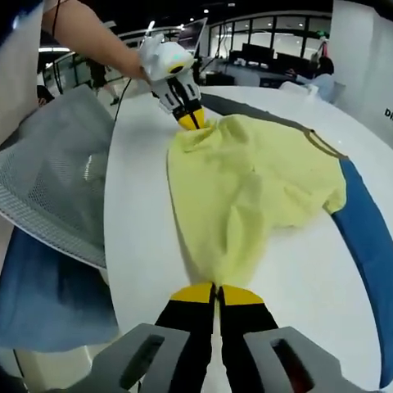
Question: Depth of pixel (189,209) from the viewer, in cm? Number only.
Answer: 20.6

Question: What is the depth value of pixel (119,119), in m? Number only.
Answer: 0.446

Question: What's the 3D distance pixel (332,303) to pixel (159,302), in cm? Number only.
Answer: 17.8

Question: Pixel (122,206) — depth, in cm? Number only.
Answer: 21.8

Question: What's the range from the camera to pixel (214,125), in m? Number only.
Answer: 0.309

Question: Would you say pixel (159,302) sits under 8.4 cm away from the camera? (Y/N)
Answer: N.

